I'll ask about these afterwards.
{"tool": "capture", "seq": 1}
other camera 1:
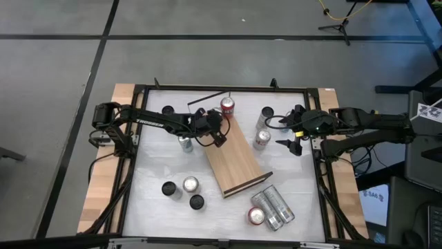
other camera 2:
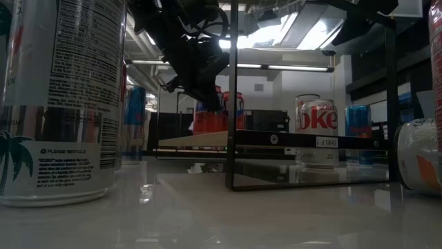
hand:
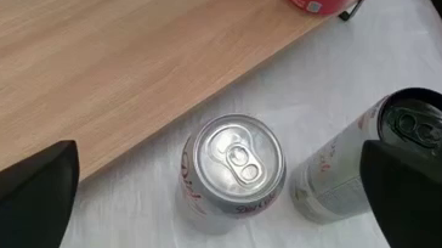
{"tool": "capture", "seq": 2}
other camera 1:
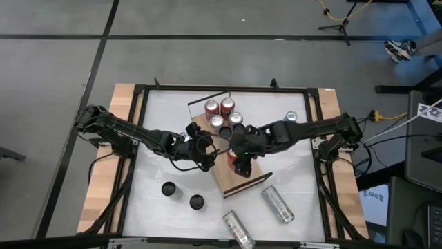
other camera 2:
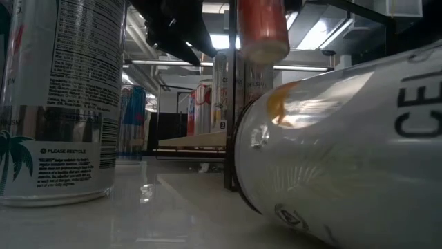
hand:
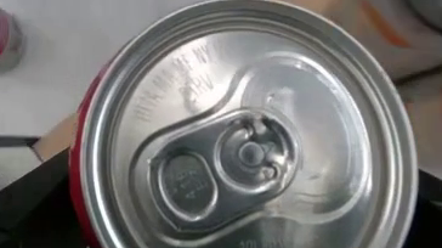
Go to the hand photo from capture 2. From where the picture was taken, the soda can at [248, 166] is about 7 cm away.
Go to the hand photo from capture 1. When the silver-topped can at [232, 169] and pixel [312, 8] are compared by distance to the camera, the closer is the silver-topped can at [232, 169].
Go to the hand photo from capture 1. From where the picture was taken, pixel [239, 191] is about 23 cm away.
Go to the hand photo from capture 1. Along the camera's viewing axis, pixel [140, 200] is 34 cm out.
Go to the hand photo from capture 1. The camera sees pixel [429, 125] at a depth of 22 cm.
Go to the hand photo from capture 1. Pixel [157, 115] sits 31 cm from the camera.
